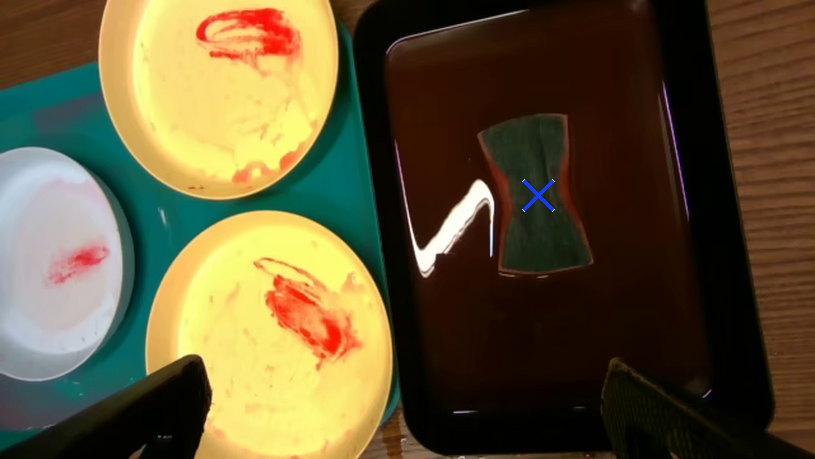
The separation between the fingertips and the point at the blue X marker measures 0.192 m.
